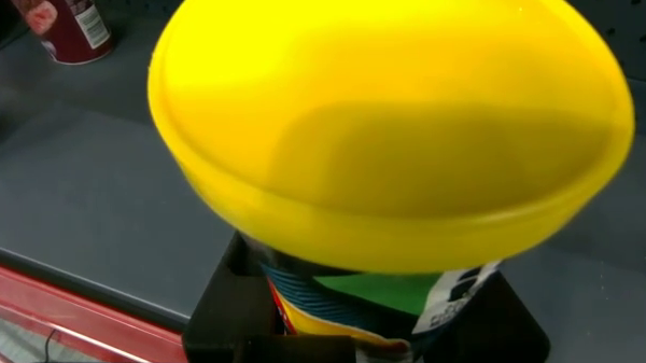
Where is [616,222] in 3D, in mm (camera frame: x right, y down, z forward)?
(235, 33, 289)

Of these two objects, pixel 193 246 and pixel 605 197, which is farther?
pixel 605 197

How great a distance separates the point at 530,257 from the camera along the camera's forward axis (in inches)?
10.39

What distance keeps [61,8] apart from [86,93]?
0.072m

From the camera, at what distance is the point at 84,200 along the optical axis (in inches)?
10.26

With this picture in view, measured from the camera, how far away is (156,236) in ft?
0.817

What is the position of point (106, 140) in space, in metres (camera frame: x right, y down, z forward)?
(-0.183, -0.034, 0.296)

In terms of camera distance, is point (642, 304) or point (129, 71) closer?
point (642, 304)

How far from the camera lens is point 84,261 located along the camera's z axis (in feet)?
0.766

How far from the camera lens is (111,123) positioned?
0.308 m

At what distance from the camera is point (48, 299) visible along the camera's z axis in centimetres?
23.0

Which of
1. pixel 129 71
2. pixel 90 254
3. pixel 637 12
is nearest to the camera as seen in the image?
pixel 90 254

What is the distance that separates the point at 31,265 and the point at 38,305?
0.091ft

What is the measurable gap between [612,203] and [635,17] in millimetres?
146

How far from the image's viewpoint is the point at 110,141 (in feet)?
0.973

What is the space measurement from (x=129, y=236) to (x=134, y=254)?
0.61 inches

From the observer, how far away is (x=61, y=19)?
0.312m

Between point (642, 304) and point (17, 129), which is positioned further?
point (17, 129)

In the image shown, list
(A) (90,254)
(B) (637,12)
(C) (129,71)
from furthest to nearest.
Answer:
(C) (129,71) → (B) (637,12) → (A) (90,254)

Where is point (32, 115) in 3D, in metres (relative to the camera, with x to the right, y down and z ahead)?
(-0.253, -0.058, 0.306)

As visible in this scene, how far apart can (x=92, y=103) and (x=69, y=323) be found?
0.191 m

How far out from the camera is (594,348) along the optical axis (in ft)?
0.757

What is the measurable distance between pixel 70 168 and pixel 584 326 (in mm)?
389
